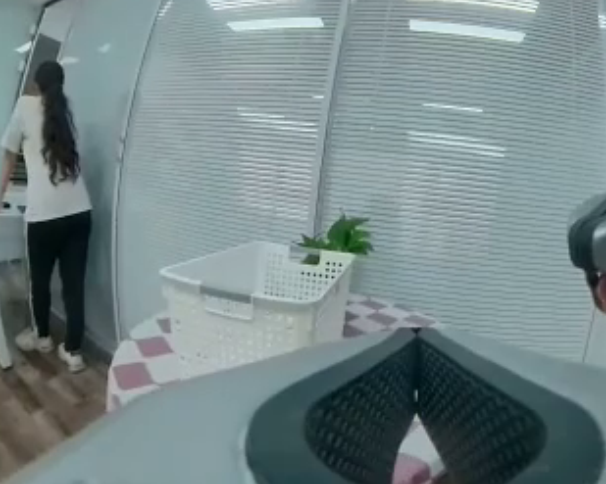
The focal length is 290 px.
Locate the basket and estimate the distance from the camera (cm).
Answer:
(252, 300), 42.6 cm

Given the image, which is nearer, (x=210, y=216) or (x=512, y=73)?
(x=512, y=73)

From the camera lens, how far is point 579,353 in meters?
0.79

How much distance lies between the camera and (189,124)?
1.30 meters

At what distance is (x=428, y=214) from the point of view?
958mm

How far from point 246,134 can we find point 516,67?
108.7 centimetres

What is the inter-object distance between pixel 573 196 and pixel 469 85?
57.0 cm

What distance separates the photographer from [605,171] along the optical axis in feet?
2.16

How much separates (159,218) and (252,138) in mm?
591

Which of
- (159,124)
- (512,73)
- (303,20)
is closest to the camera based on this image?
(512,73)

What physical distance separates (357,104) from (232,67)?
59.6cm

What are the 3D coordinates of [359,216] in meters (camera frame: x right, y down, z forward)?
(0.198, -0.089, 1.058)

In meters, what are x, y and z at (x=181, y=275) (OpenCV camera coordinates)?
(-0.203, 0.057, 0.526)

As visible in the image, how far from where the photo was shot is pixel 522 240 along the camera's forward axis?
0.83 meters

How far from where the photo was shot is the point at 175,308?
1.576 ft

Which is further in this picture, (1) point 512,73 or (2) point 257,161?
(2) point 257,161

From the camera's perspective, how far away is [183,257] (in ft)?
4.55

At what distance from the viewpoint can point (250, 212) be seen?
1220 mm
